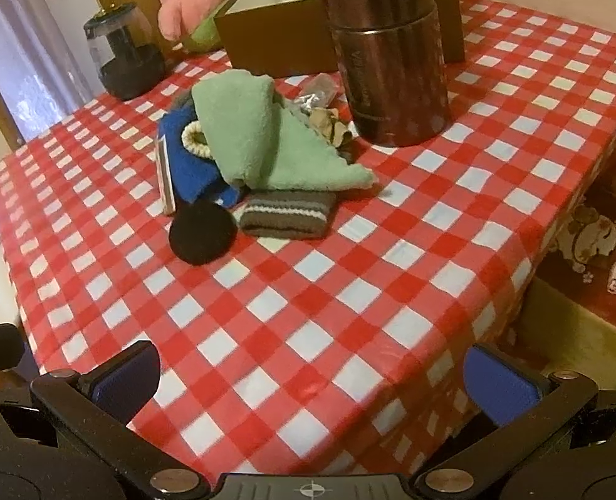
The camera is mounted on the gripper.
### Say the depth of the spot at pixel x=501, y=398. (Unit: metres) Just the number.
0.105

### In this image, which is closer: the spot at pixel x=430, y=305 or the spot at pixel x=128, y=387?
spot at pixel x=128, y=387

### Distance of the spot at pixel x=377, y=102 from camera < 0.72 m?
yes

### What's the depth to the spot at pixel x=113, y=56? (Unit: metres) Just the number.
0.712

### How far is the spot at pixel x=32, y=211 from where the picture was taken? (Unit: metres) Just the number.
0.599

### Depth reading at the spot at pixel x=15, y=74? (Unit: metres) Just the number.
1.324

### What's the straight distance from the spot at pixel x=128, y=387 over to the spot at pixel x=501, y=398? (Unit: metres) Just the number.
0.093

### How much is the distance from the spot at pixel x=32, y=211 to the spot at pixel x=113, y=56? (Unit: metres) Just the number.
0.309

